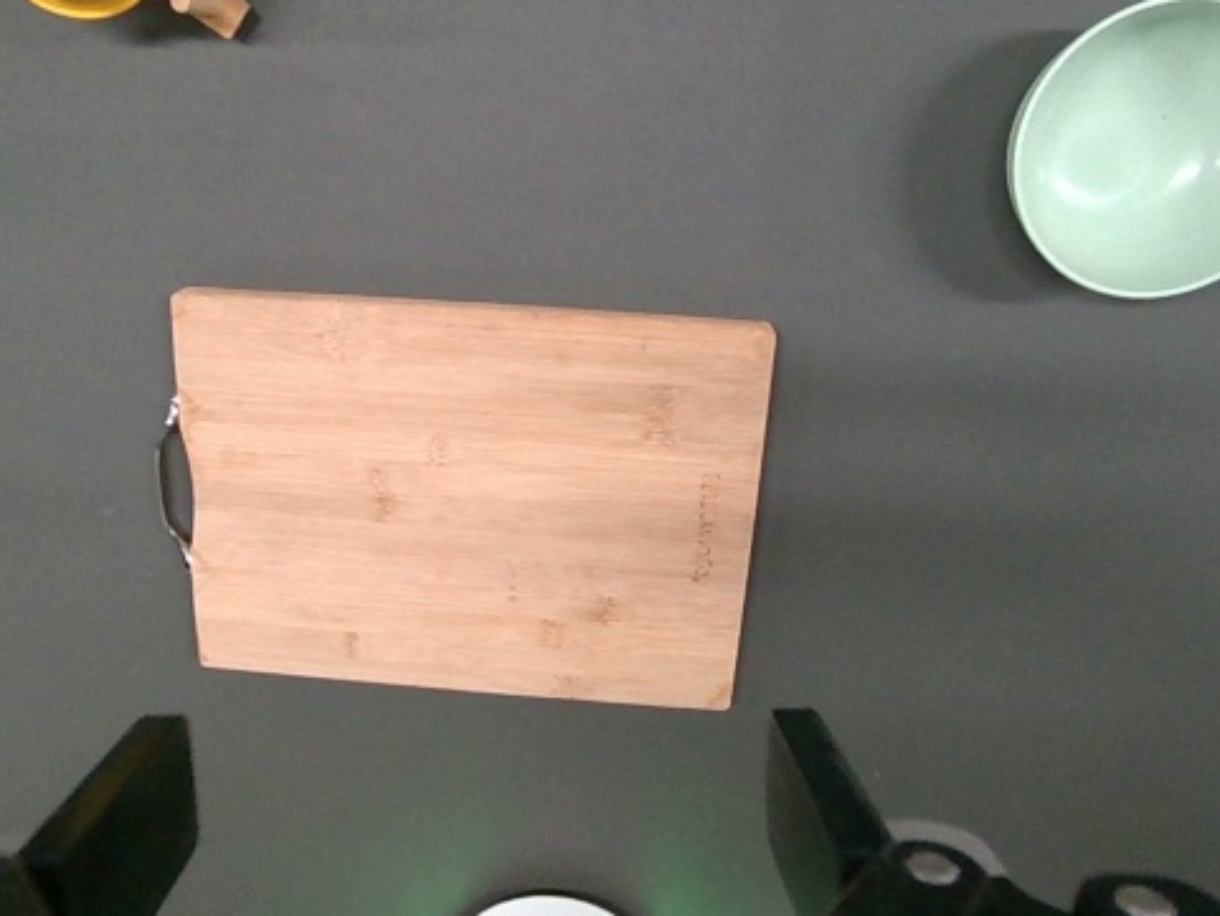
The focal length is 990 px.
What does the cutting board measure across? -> roughly 324 millimetres
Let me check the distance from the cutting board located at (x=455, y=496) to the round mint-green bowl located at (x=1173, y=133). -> roughly 415 millimetres
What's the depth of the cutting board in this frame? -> roughly 562 millimetres
